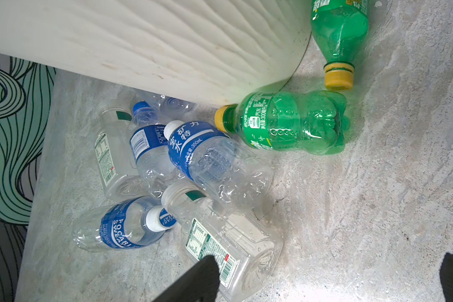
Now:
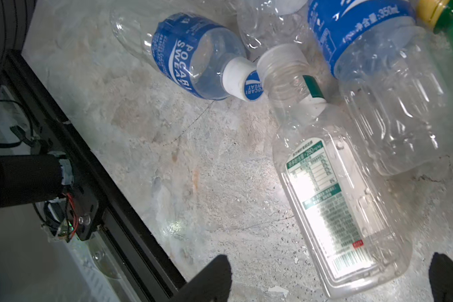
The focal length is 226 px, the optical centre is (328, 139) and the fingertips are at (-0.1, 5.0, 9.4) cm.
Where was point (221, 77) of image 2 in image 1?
[146, 225]
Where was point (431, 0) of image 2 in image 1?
[218, 123]
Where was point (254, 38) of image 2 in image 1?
[157, 191]
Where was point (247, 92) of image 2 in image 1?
[163, 223]
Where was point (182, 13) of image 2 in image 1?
[115, 204]
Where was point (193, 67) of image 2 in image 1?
[128, 231]
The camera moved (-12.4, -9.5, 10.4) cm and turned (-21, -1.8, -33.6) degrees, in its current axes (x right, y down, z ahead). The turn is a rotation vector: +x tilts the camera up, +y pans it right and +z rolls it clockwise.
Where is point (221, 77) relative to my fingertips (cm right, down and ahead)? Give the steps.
Match in image 1: (146, 225)
Lens distortion: small
Without the rotation = (146, 225) rotated by (21, 1.8, 33.6) degrees = (161, 32)
Shift in x = 161 - 221 = -60 px
Pixels from centre = 161 - 328 = -167 px
Depth = (focal length * move right - pixels from centre * move ahead) / shift = (226 * (-12.4) - (-167) * 10.4) / (-60) = (-2802.4 - (-1736.8)) / (-60) = -1065.6 / (-60) = 17.8 cm
Right of the camera ≈ -8.4 cm
Down from the camera ≈ -4.6 cm
From the fingertips = (right, down, depth) - fingertips = (-8.4, -4.6, 17.8) - (-0.1, 5.0, 9.4) = (-8.3, -9.6, 8.4) cm
Between the fingers? no
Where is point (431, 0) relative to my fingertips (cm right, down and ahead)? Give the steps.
Match in image 1: (218, 123)
Lens distortion: small
Without the rotation = (218, 123) rotated by (21, 1.8, 33.6) degrees = (267, -29)
Shift in x = 267 - 431 = -164 px
Pixels from centre = 267 - 328 = -61 px
Depth = (focal length * move right - pixels from centre * move ahead) / shift = (226 * (-12.4) - (-61) * 10.4) / (-164) = (-2802.4 - (-634.4)) / (-164) = -2168 / (-164) = 13.2 cm
Right of the camera ≈ 6.0 cm
Down from the camera ≈ -7.6 cm
From the fingertips = (right, down, depth) - fingertips = (6.0, -7.6, 13.2) - (-0.1, 5.0, 9.4) = (6.1, -12.6, 3.8) cm
Between the fingers? no
